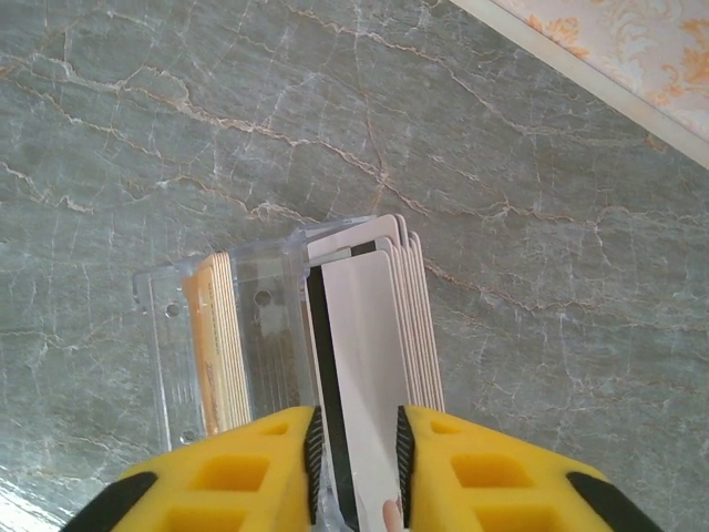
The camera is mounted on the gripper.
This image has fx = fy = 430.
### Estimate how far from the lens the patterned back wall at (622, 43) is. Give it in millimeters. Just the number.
238

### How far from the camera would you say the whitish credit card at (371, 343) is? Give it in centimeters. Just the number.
11.8

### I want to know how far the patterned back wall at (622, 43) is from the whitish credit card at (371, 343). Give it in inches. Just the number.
9.3

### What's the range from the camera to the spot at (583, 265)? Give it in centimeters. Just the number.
23.8

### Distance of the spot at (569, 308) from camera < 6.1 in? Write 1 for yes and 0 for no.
0

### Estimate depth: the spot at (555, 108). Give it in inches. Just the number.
9.5

